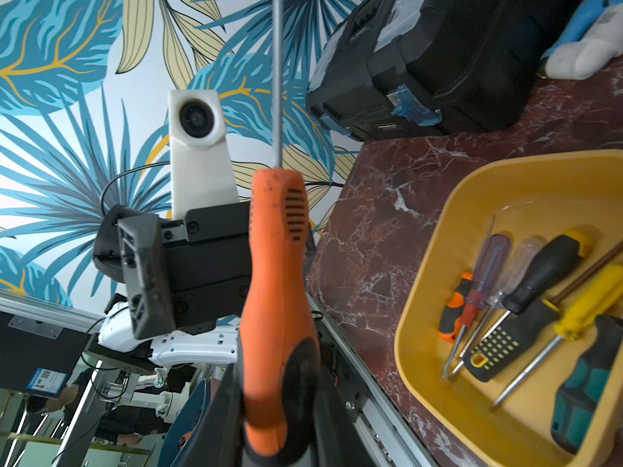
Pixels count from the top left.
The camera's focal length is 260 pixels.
Quick one: depth of the yellow storage box at <424, 323>, in cm?
33.6 centimeters.

Checking: how far is the orange screwdriver at <274, 262> from my camera right now, in cm?
7.6 centimeters.

How far is the point at <92, 179> from where the picture was taken, in cm?
53.3 centimeters.

